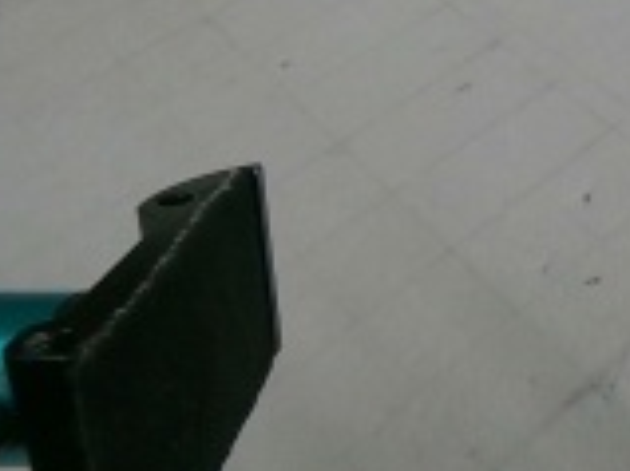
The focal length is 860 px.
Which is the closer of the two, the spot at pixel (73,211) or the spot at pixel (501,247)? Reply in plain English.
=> In the comparison between the spot at pixel (73,211) and the spot at pixel (501,247), the closer to the camera is the spot at pixel (501,247).
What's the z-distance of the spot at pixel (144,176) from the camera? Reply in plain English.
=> In camera coordinates, the spot at pixel (144,176) has a depth of 20.0 centimeters.
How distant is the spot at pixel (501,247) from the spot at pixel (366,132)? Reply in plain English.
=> The spot at pixel (501,247) lies at a distance from the spot at pixel (366,132) of about 4.4 centimeters.
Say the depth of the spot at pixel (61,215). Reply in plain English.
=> Relative to the camera, the spot at pixel (61,215) sits at a depth of 19.8 centimeters.
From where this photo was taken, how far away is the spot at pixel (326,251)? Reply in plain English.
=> Relative to the camera, the spot at pixel (326,251) sits at a depth of 17.8 centimeters.
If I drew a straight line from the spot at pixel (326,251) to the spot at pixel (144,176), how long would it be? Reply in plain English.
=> The 3D distance between the spot at pixel (326,251) and the spot at pixel (144,176) comes to 4.7 centimeters.
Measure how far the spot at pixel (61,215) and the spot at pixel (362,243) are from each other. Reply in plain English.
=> The spot at pixel (61,215) and the spot at pixel (362,243) are 6.5 centimeters apart.
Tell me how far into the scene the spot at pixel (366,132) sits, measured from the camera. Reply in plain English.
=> The distance between the lens and the spot at pixel (366,132) is 19.5 centimeters.
